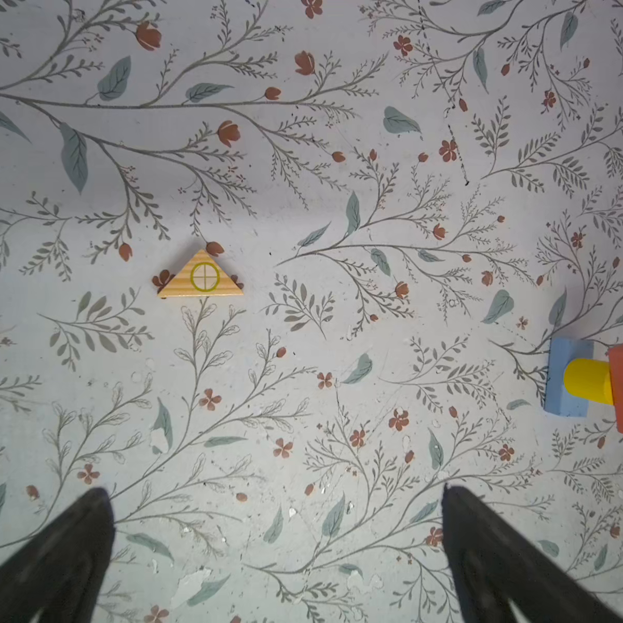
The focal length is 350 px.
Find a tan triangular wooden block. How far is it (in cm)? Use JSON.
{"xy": [201, 280], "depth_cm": 22.5}
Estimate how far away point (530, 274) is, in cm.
29.6
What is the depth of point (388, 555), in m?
0.274
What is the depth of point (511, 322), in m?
0.293
